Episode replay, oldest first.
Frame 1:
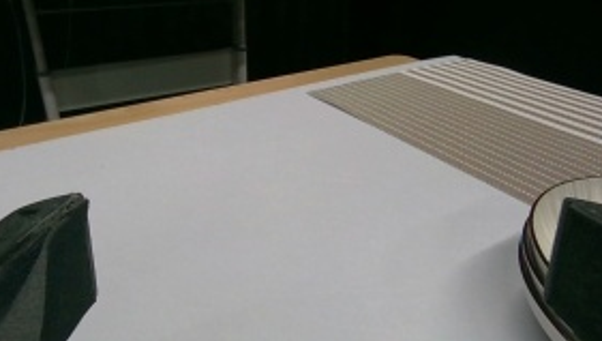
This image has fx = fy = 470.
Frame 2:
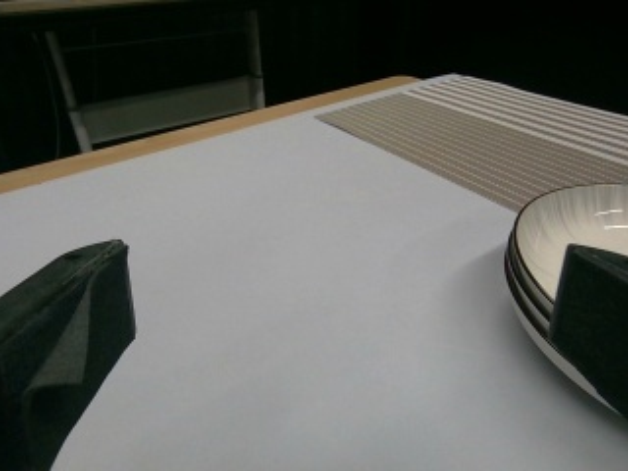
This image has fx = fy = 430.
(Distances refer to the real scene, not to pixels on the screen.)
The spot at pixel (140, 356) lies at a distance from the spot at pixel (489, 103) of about 0.51 meters.
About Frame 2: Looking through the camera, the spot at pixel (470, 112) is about 0.52 meters away.
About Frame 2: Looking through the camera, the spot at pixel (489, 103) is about 0.55 meters away.
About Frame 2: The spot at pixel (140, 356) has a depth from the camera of 0.22 meters.
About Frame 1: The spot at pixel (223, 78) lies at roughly 1.88 meters from the camera.
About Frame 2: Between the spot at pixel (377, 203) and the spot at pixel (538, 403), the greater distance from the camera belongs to the spot at pixel (377, 203).
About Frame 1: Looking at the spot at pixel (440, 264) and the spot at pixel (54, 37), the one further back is the spot at pixel (54, 37).
